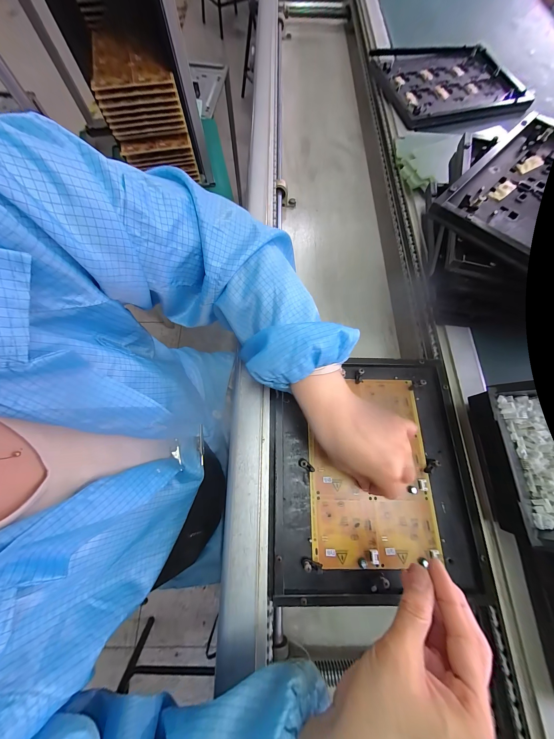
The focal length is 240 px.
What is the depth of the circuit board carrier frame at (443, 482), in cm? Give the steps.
Endpoints: (382, 358), (382, 606)
True size ≈ 29.9 cm
Size in pixels = 606 - 358 = 248 px
Distance from the camera = focal length * true size / size in pixels = 240 * 29.9 / 248 = 28.9 cm
